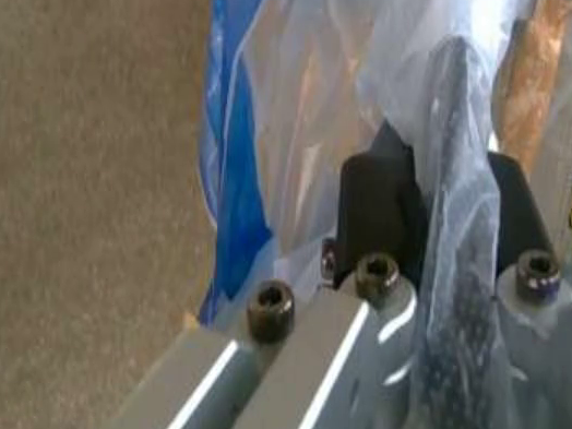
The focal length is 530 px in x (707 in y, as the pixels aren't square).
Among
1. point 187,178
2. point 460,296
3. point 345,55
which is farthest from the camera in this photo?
point 187,178

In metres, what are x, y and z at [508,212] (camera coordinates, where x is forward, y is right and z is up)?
(0.104, 0.046, 0.000)

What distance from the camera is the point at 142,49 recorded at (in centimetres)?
60.5

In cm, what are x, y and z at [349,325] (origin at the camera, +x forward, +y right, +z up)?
(8.5, 1.0, -1.3)

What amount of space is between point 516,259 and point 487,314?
0.01m

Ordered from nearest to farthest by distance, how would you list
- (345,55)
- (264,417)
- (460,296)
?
(264,417) → (460,296) → (345,55)

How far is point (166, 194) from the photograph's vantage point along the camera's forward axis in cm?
55.0

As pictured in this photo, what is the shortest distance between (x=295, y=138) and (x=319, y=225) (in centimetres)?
2.0

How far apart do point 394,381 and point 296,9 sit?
87 millimetres

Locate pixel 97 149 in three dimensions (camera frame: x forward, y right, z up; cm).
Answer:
(55.8, -18.4, 5.1)

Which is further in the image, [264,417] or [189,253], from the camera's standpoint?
[189,253]

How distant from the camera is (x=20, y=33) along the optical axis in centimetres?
59.3

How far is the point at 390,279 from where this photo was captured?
94mm

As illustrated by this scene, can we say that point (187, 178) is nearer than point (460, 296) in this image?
No

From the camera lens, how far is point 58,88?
0.57 metres

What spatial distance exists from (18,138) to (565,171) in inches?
20.01

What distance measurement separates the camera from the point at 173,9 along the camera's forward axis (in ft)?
2.07

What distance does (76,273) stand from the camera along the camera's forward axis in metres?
0.51

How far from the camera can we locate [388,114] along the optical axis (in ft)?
0.41

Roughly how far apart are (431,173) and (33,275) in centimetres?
47.1

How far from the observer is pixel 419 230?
107 millimetres

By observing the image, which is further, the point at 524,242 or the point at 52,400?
the point at 52,400
